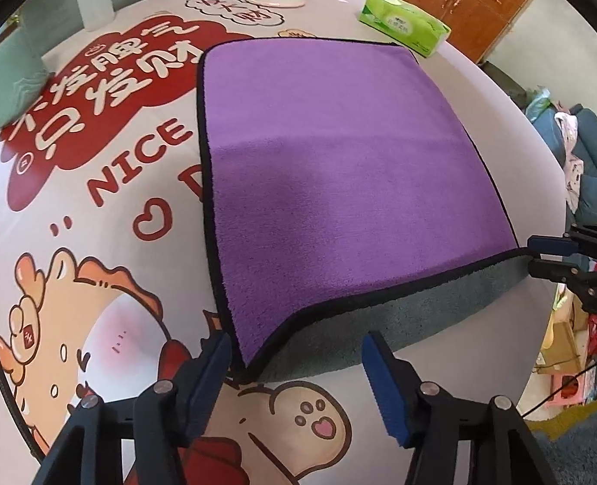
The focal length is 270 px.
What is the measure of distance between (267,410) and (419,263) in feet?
0.469

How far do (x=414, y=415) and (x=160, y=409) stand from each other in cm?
7.6

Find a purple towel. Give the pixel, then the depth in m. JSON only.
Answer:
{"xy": [338, 183], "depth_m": 0.187}

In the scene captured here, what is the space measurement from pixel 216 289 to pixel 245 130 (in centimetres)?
12.2

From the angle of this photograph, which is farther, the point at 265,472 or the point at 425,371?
the point at 425,371

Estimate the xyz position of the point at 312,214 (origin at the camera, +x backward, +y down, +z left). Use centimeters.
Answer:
(-17.4, -1.8, -0.9)

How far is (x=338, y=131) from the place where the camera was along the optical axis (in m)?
0.206

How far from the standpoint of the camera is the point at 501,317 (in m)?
0.185

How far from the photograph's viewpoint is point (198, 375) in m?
0.076

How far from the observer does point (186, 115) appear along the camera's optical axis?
19.2cm

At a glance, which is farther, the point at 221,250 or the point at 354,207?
the point at 354,207

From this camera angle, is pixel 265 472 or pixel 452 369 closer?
pixel 265 472

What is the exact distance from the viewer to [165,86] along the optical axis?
202 mm

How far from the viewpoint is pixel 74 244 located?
140 mm

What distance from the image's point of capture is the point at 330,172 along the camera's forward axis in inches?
7.46

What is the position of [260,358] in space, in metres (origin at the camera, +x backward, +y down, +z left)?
(-0.115, 0.054, 0.018)

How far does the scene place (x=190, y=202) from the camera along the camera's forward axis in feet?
0.545

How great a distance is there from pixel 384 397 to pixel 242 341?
0.087 m
